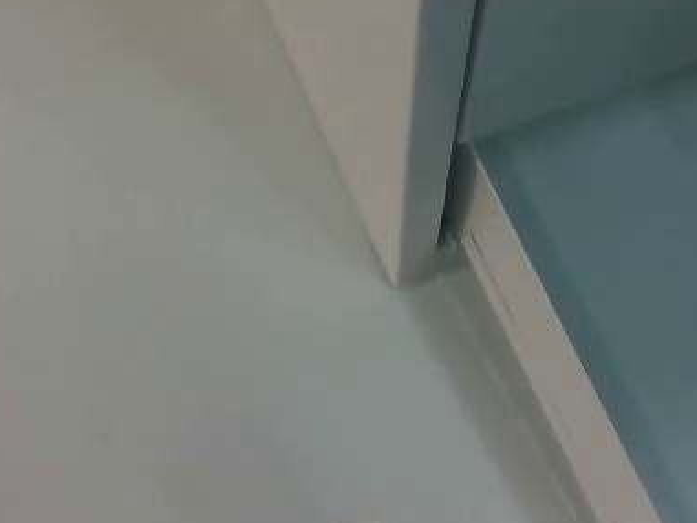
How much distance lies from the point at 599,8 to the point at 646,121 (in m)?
0.165

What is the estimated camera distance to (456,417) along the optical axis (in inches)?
16.19

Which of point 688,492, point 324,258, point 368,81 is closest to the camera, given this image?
point 368,81

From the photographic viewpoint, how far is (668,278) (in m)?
0.428

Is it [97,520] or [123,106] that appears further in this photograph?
[123,106]

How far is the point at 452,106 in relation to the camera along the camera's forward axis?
0.306 m

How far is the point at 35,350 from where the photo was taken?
42.7 cm

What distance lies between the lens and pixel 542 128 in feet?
1.468

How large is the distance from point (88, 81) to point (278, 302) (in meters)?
0.129

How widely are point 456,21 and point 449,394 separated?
0.606 ft

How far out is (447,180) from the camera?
0.353 metres

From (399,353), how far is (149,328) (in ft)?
0.312

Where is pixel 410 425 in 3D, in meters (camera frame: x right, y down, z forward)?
(0.023, 0.060, 0.411)

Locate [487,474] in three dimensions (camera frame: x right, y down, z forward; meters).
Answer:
(0.050, 0.077, 0.402)

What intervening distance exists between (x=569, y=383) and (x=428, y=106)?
0.118 meters

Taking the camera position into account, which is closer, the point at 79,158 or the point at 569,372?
the point at 569,372

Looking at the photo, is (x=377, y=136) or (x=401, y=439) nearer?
(x=377, y=136)

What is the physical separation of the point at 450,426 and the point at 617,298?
0.081 metres

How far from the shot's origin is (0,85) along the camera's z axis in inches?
18.78

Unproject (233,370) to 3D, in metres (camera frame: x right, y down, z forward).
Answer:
(-0.043, 0.041, 0.422)

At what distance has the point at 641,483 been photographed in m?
0.334

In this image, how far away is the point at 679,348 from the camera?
41.7cm

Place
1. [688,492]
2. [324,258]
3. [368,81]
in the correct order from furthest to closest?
[324,258] → [688,492] → [368,81]
